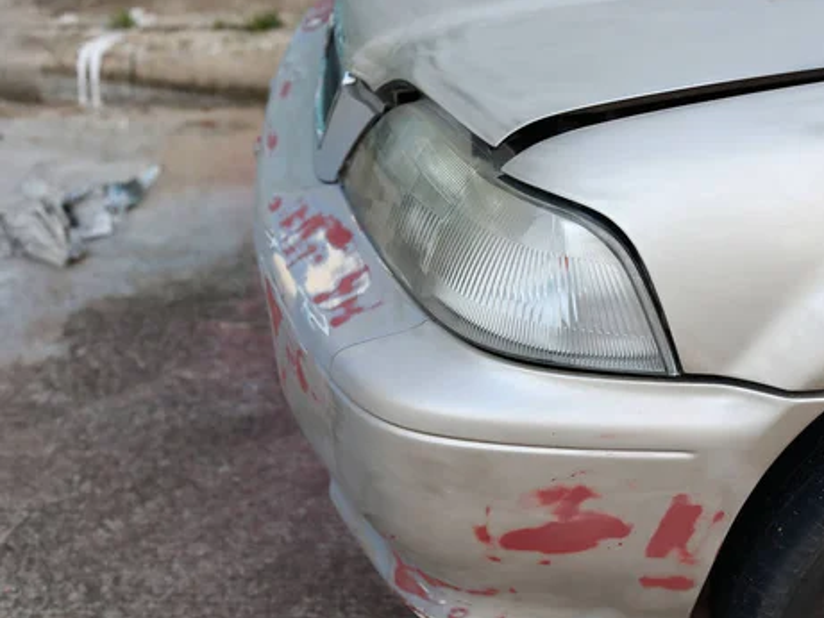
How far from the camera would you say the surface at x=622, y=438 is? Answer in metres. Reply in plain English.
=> Around 1.43 m.
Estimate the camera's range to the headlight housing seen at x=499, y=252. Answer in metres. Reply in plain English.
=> Looks like 1.46 m.
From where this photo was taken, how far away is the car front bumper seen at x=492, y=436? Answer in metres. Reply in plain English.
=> Around 1.43 m.
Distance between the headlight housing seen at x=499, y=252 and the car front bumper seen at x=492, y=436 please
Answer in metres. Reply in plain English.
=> Roughly 0.17 m in a straight line.
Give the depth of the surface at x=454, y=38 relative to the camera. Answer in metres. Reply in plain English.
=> Depth: 1.60 m.
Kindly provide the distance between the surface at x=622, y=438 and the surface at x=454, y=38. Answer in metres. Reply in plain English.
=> About 0.45 m apart.
